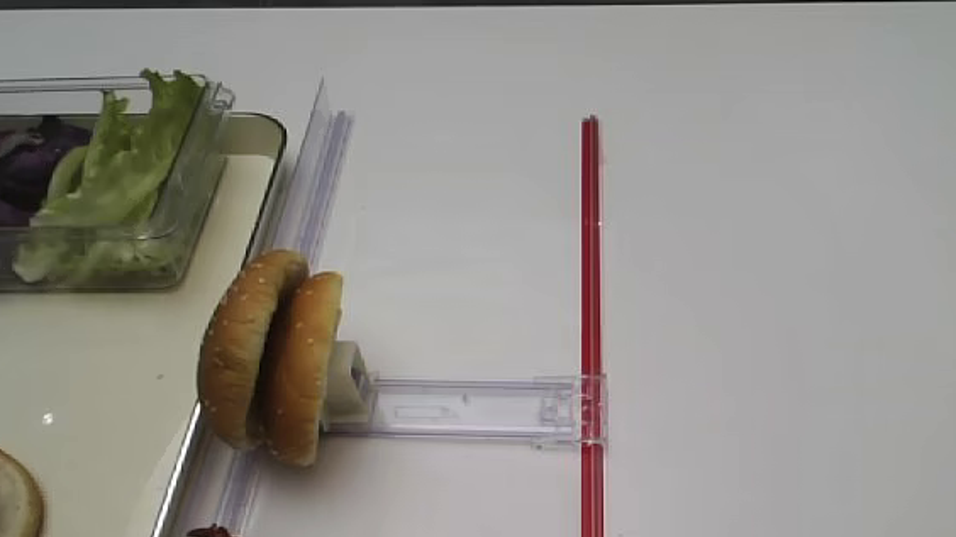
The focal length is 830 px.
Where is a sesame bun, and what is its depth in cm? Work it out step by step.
Position in the image: (234, 343)
Endpoints: (219, 436), (269, 253)
Size in pixels = sqrt((269 - 219)**2 + (436 - 253)**2) = 190 px
Actual size ~ 8.1 cm
Depth = focal length * actual size / size in pixels = 830 * 8.1 / 190 = 35.4 cm
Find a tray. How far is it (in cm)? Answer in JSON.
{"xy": [80, 380], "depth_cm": 42.7}
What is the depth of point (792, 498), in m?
0.374
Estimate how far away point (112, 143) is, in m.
0.475
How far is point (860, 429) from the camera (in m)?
0.393
